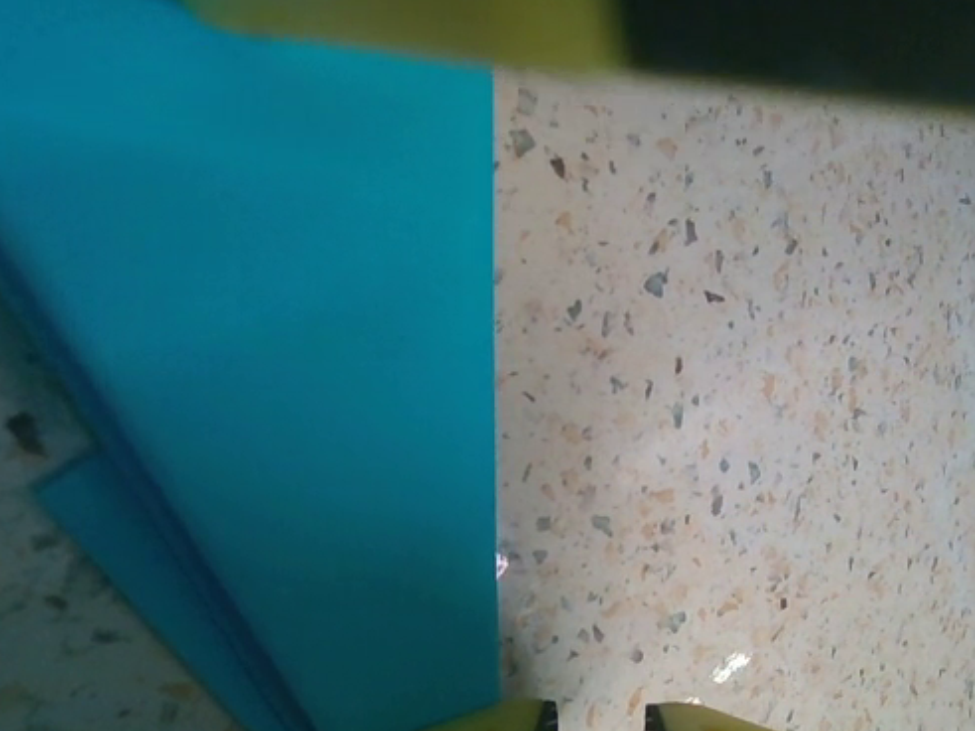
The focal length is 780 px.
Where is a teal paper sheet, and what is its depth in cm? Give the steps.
Pixel: (235, 227)
Edge pixels: (58, 367), (491, 363)
Span in pixels = √((491 - 58)² + (367 - 363)²) = 433 px
True span ≈ 4.0 cm
Distance from the camera = focal length · true span / span in pixels = 780 · 4.0 / 433 = 7.2 cm
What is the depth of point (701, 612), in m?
0.118
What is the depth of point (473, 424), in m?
0.085
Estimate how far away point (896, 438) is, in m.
0.154
